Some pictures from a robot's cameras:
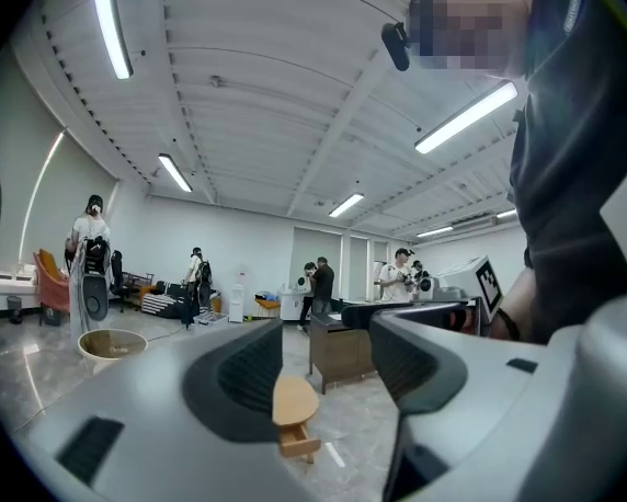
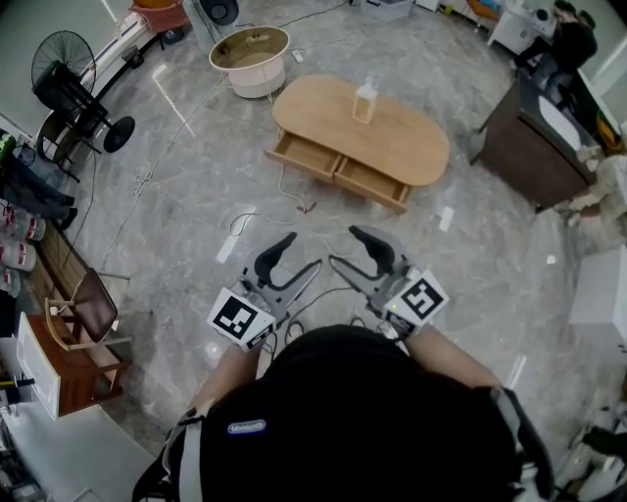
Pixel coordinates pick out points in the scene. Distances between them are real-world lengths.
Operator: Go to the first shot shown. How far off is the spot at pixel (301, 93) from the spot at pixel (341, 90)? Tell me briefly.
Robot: It's about 39 cm.
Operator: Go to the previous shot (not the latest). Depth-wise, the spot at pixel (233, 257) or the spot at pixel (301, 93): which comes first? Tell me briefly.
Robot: The spot at pixel (301, 93) sits closer.
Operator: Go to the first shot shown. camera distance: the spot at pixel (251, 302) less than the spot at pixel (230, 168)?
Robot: No
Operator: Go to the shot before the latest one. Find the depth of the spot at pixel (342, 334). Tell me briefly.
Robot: Maybe 150 cm.
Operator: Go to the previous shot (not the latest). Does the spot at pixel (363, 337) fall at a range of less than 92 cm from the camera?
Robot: No
